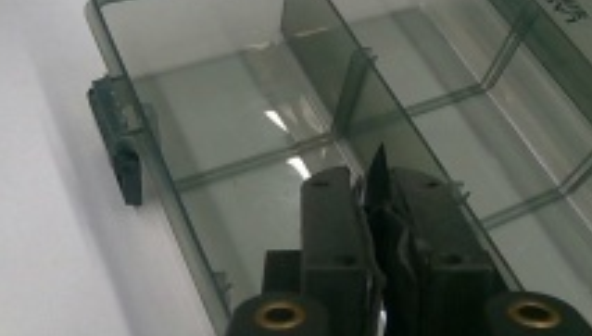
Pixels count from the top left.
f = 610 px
Taking depth into account, point x=93, y=26 and point x=276, y=198 are 7.3 cm apart.
The camera sees point x=137, y=40 at a depth of 19.2 cm.
Point x=95, y=6 appears at a camera distance of 16.7 cm.
The photo places point x=276, y=198 at a depth of 19.0 cm.
From where the picture was taken, point x=237, y=184 is about 19.1 cm away.
Looking at point x=504, y=148 and point x=112, y=12, the camera sits closer to point x=112, y=12.
In this image, the depth of point x=93, y=26 is roughly 17.1 cm.
